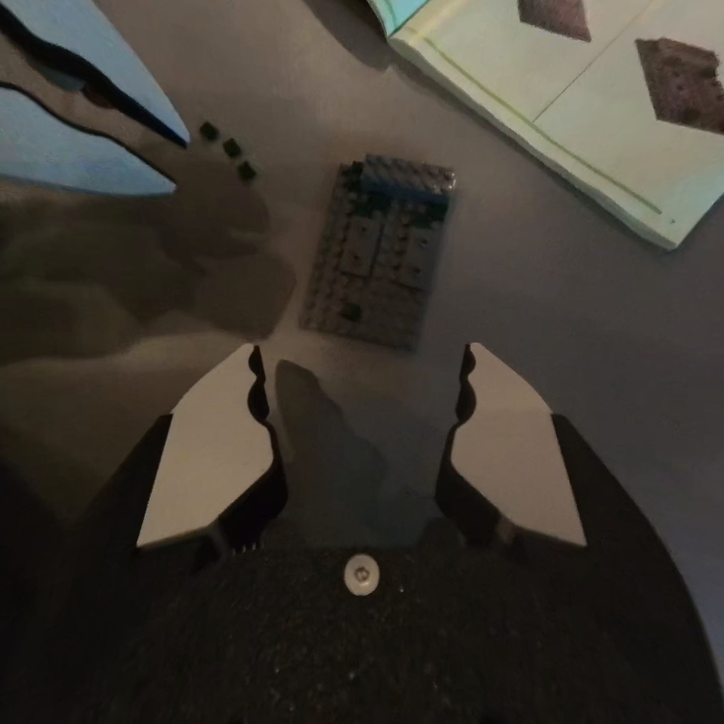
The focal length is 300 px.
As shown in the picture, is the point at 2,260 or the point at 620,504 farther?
the point at 2,260

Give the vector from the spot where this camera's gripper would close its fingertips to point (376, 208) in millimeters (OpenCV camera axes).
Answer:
(8, -76, 23)

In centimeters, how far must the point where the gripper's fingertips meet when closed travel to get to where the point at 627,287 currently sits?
14.1

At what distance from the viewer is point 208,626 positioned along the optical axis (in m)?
0.044

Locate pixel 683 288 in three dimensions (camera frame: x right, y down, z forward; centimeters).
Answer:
(16.4, -3.8, 15.5)

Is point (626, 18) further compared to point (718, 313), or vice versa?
point (626, 18)

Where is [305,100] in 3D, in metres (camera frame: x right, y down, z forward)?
(-0.034, -0.158, 0.183)

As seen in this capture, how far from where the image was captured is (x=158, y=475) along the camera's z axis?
7.0 cm

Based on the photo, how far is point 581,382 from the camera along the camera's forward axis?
0.496 feet

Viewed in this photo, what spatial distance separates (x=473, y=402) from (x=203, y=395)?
0.270 feet

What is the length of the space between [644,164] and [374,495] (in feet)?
0.734

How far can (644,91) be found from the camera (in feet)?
0.552

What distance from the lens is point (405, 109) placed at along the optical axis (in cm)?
17.9

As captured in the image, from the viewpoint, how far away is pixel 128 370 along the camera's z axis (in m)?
0.165

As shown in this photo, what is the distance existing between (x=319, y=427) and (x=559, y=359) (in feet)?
0.414

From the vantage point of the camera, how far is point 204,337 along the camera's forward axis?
0.166 m

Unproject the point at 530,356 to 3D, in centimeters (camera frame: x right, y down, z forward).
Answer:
(8.6, -0.3, 15.4)

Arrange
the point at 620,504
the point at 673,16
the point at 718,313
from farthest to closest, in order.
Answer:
the point at 673,16, the point at 718,313, the point at 620,504

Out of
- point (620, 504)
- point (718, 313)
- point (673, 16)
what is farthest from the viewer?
point (673, 16)

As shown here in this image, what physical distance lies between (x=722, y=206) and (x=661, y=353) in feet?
0.288

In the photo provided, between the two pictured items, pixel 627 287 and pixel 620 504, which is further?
pixel 627 287

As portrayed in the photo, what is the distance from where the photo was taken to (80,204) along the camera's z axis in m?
0.181

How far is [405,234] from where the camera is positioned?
6.43 inches

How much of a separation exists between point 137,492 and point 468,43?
0.264m

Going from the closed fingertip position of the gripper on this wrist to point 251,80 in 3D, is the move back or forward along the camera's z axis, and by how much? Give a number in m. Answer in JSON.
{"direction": "forward", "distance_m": 0.043}

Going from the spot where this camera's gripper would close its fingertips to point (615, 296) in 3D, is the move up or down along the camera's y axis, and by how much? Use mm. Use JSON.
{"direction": "up", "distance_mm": 25}

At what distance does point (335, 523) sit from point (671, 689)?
0.125 meters
